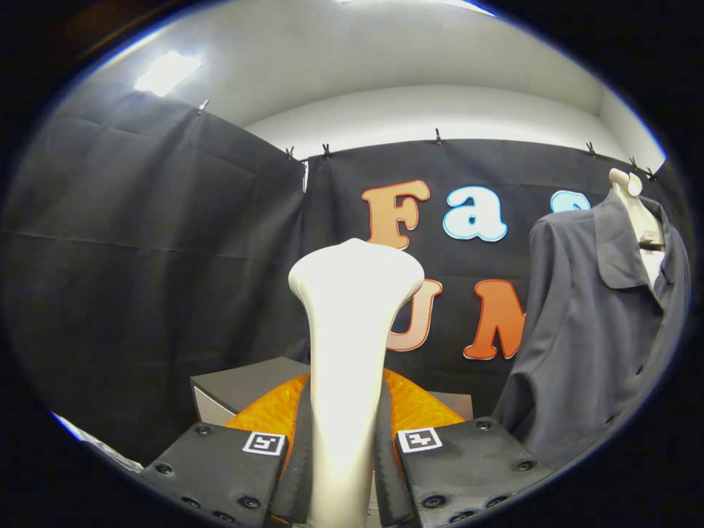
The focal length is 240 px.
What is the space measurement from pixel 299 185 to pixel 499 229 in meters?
0.958

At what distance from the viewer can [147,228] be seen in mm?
491

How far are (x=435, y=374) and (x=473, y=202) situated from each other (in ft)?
2.536

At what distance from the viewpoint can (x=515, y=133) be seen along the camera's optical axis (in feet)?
4.009

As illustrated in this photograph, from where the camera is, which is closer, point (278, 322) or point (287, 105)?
point (278, 322)

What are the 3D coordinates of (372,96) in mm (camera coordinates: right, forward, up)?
(216, 1728, 1825)

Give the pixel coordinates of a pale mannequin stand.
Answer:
[631,202]

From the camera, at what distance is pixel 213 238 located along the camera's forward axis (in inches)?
28.08

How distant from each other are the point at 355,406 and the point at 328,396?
1.4 cm

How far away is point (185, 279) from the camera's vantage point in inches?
24.11

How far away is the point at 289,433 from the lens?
0.067 m

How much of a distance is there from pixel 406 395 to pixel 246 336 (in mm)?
858

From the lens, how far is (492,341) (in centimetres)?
71.4

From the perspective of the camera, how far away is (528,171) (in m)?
0.743

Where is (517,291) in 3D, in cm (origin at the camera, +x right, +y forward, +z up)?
(59.8, 71.3, -10.6)

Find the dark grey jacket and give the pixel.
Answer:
(595, 330)

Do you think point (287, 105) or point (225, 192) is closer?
point (225, 192)

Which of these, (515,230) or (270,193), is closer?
(515,230)

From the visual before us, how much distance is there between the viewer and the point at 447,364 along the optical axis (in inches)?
30.03

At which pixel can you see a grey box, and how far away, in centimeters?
[246, 389], 41.6 centimeters

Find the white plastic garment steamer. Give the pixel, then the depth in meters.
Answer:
(349, 345), 0.114 meters
